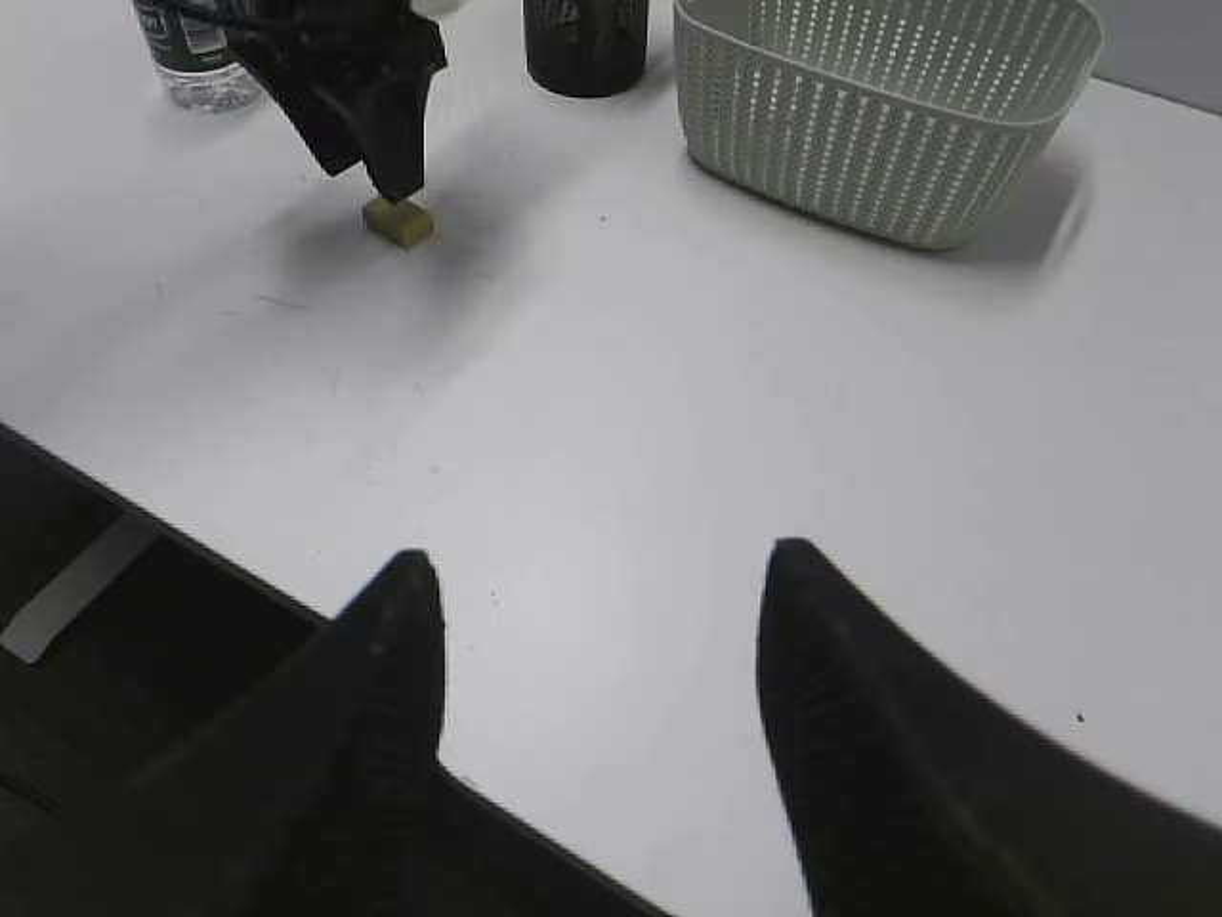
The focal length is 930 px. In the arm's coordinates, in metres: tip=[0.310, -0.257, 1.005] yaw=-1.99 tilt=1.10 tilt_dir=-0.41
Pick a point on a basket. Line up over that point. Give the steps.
Basket: pixel (892, 119)
Where the gripper would land: below the image
Error right in the image ≈ 0.136 m
Error up in the image ≈ 0.327 m
Image right, in the arm's axes = (cos(yaw), sin(yaw)) = (cos(-1.99), sin(-1.99)) = (-0.407, -0.913)
Image up, in the arm's axes = (-sin(yaw), cos(yaw)) = (0.913, -0.407)
Move = error right × image right + error up × image up = 0.136 × (-0.407, -0.913) + 0.327 × (0.913, -0.407) = (0.243, -0.257) m
Goal = tip + move = (0.310, -0.257) + (0.243, -0.257) = (0.553, -0.514) m
Length of the move = √(0.243² + (-0.257)²) = 0.354 m
Lined up before moving (within 0.02 m)? 0.354 ≥ 0.02, so no
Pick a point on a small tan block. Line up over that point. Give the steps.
Small tan block: pixel (405, 224)
Where the gripper would land: below the image
Error right in the image ≈ -0.101 m
Error up in the image ≈ 0.329 m
Image right, in the arm's axes = (cos(yaw), sin(yaw)) = (cos(-1.99), sin(-1.99)) = (-0.407, -0.913)
Image up, in the arm's axes = (-sin(yaw), cos(yaw)) = (0.913, -0.407)
Move = error right × image right + error up × image up = -0.101 × (-0.407, -0.913) + 0.329 × (0.913, -0.407) = (0.341, -0.042) m
Goal = tip + move = (0.310, -0.257) + (0.341, -0.042) = (0.651, -0.299) m
Length of the move = √(0.341² + (-0.042)²) = 0.344 m
Lined up before moving (within 0.02 m)? 0.344 ≥ 0.02, so no
